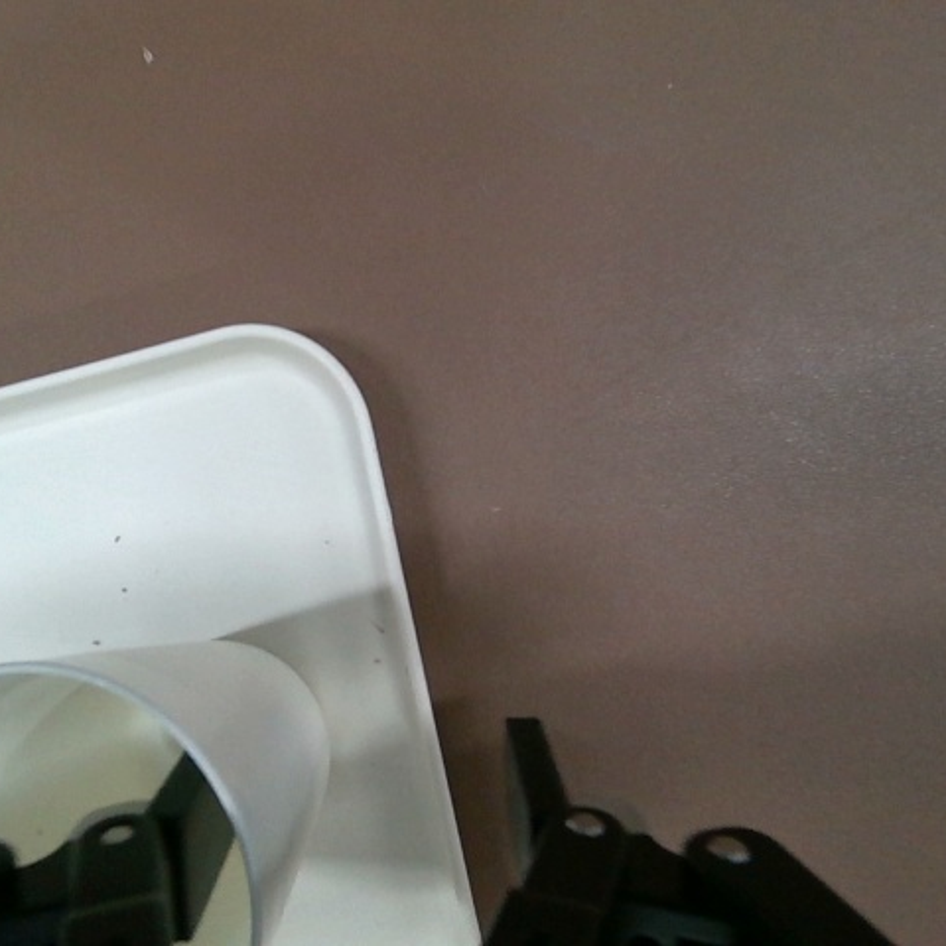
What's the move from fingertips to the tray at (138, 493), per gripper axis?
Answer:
Left: 6.6 cm; up: 4.9 cm; forward: 5.2 cm.
